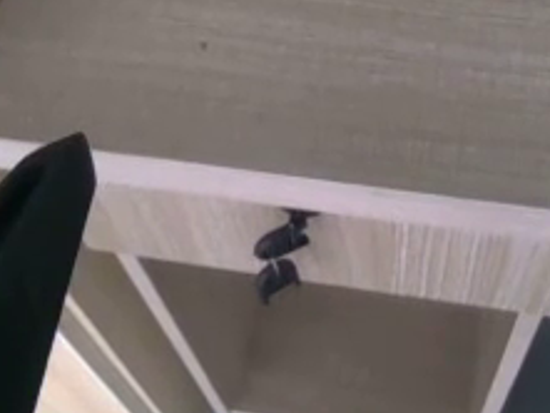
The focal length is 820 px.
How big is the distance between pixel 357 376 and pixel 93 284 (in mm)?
408

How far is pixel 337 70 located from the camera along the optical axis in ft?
1.297

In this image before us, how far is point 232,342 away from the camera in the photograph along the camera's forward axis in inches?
34.08

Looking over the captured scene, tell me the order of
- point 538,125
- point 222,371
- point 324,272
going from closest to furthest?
point 538,125 → point 324,272 → point 222,371

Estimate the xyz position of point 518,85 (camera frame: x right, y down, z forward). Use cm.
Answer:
(11.7, -5.8, 38.2)

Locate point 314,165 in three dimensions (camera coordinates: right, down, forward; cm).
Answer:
(1.8, -1.9, 37.1)

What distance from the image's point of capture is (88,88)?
15.93 inches

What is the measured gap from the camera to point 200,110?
1.286 feet

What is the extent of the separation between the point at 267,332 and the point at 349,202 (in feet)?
1.962

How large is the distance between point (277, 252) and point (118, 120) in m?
0.102

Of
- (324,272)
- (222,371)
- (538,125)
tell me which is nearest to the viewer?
(538,125)

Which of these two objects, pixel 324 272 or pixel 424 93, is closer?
pixel 424 93

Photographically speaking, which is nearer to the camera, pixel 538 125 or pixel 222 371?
pixel 538 125

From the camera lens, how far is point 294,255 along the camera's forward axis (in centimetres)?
45.9

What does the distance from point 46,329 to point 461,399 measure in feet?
2.757

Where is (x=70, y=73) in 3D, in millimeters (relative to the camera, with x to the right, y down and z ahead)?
(-102, -67, 410)

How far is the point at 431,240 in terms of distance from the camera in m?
0.420

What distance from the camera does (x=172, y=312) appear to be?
0.673 metres

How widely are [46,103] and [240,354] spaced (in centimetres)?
55.2

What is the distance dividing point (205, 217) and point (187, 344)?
0.303 metres

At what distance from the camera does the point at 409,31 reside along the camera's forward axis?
15.87 inches

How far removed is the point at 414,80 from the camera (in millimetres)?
388
